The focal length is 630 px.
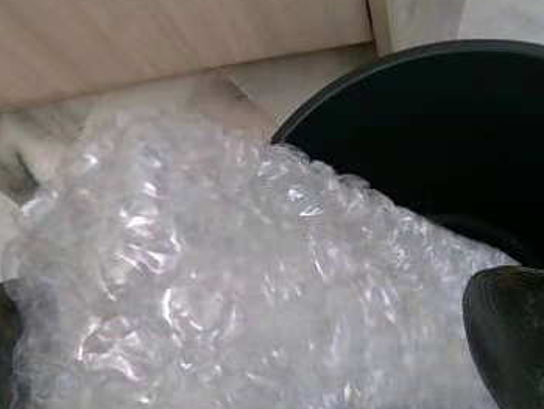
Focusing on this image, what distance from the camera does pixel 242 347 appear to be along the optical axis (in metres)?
0.10

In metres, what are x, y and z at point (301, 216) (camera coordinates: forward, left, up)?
(0.116, -0.005, -0.002)

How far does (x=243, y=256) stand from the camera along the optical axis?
106 millimetres

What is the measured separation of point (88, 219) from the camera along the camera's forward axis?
0.09 meters

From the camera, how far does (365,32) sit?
2.148ft

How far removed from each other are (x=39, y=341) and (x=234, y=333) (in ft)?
0.11

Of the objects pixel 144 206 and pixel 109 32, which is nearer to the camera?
pixel 144 206

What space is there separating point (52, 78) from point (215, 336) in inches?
27.32

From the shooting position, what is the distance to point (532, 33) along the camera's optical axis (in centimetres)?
72.7

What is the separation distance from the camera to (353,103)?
18.14 inches

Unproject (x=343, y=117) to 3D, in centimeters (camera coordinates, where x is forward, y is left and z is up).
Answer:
(47.0, -5.0, 6.1)

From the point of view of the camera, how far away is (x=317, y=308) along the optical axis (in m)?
0.11

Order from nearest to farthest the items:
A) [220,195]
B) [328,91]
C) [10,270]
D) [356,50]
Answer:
[10,270], [220,195], [328,91], [356,50]

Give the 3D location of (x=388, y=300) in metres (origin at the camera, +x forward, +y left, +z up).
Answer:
(0.118, -0.021, -0.018)

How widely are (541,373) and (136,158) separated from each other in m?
0.06

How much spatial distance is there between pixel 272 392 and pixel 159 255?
32 millimetres

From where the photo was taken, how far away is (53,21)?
613 millimetres

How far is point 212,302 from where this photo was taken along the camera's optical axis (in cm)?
10.1

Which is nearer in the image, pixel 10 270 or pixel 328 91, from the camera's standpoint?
pixel 10 270

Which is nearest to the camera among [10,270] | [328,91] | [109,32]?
[10,270]

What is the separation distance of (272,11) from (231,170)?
537 mm

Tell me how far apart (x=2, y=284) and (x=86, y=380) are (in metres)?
0.02
